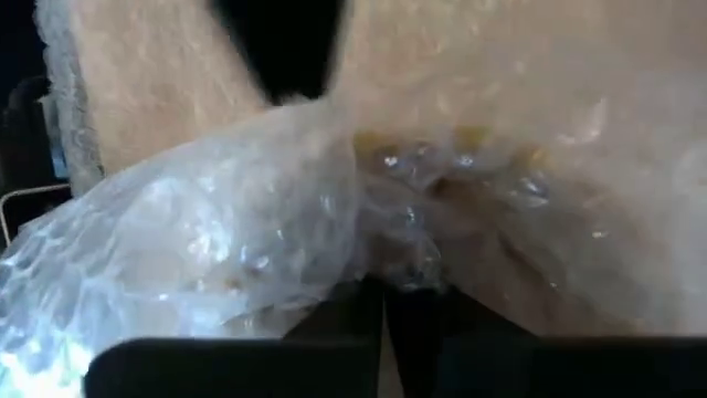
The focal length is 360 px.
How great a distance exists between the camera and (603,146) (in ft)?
0.398

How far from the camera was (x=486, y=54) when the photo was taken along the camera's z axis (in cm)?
13.1

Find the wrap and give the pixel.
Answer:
[210, 239]

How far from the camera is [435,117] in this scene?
12.8 cm

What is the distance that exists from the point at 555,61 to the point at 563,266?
0.237ft

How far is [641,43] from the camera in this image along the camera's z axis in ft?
0.396

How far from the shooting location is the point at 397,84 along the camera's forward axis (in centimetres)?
13.5

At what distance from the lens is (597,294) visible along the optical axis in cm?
12.1

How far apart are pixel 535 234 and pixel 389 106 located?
0.069 m

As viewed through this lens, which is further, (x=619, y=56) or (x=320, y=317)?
(x=619, y=56)

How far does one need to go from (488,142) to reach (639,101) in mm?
52

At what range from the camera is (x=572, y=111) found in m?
0.123

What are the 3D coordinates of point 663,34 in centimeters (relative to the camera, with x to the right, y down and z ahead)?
(10.5, -5.6, 12.0)

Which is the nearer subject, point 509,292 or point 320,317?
point 320,317

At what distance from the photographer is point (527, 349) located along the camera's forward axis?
36 millimetres

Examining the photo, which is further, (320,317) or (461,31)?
(461,31)

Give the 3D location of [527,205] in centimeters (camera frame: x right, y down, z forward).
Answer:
(6.0, 0.2, 12.4)

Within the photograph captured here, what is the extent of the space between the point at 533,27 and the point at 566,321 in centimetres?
10.4
